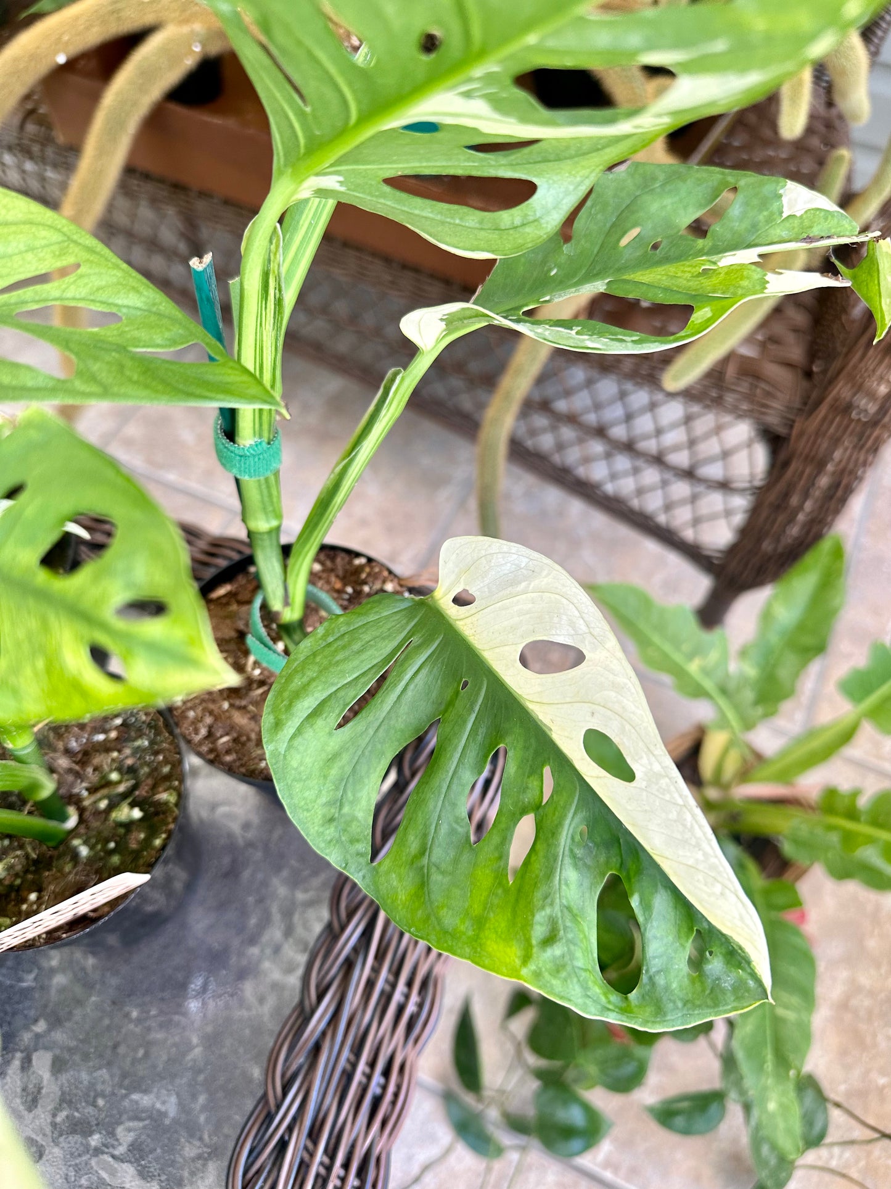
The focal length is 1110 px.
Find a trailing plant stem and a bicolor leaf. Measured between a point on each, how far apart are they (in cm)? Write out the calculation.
Trailing plant stem: at (348, 478), depth ≈ 50.1 cm
Bicolor leaf: at (534, 741), depth ≈ 46.7 cm
Difference in the image plane ≈ 14.1 cm
Depth difference = 50.1 - 46.7 = 3.4 cm
Total distance = √(difference in the image plane² + depth difference²) = √(14.1² + 3.4²) = 14.5 cm
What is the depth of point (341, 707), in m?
0.473
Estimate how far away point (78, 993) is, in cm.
55.0
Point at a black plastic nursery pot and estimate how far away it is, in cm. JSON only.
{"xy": [229, 623], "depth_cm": 63.4}
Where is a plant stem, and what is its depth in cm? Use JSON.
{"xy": [260, 421], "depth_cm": 45.9}
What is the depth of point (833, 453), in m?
0.883
